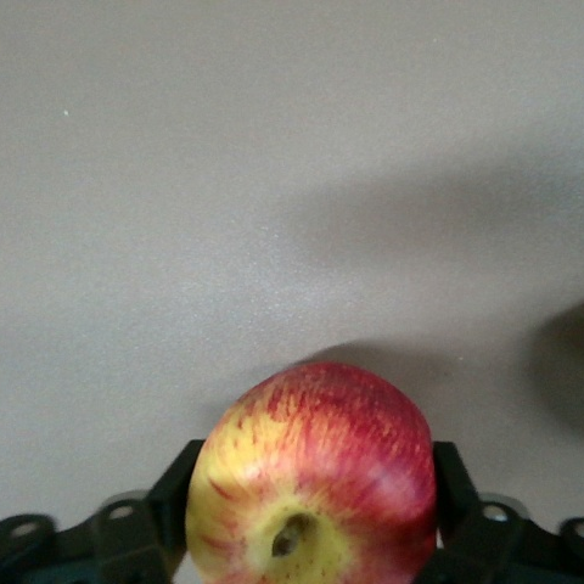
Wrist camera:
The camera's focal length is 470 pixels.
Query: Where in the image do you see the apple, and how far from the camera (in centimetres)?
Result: (312, 482), 11.3 centimeters
